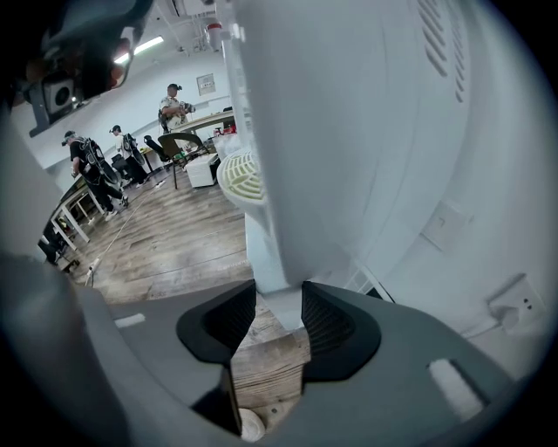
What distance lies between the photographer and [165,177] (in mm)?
1995

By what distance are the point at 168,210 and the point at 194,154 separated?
2.567 ft

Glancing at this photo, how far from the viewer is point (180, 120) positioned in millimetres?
1540

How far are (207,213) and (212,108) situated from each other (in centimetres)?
371.2

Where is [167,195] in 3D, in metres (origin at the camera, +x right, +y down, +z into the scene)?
(-1.337, -0.270, 1.251)

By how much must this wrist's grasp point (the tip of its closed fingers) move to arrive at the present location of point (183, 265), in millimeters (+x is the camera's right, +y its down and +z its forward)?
(-473, 178, 431)

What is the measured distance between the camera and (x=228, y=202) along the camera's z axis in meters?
0.949

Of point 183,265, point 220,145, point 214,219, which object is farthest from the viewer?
point 220,145

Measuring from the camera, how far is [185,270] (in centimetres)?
51.9

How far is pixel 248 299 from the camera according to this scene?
86 millimetres

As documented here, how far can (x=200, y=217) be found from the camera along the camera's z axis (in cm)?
83.5

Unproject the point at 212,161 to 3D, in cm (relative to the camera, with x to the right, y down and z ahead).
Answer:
(-69.1, -57.1, 116.6)

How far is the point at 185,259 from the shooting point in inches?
22.30

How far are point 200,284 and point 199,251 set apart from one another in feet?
0.645

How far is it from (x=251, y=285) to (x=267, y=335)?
0.380m

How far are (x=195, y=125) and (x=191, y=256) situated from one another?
1.687 metres

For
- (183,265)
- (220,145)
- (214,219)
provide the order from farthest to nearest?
1. (220,145)
2. (214,219)
3. (183,265)

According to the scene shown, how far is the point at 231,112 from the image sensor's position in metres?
1.367

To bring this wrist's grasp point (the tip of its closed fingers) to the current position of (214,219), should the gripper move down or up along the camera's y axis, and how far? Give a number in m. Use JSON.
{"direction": "up", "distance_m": 0.049}

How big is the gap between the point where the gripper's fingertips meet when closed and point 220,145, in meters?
1.158

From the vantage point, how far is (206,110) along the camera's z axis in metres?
2.654

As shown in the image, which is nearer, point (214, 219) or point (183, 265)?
point (183, 265)

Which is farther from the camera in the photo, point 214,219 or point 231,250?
point 214,219

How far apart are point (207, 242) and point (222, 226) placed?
130mm

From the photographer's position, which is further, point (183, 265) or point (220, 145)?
point (220, 145)

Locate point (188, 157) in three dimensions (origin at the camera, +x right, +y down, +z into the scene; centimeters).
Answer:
(-109.4, -72.5, 127.9)
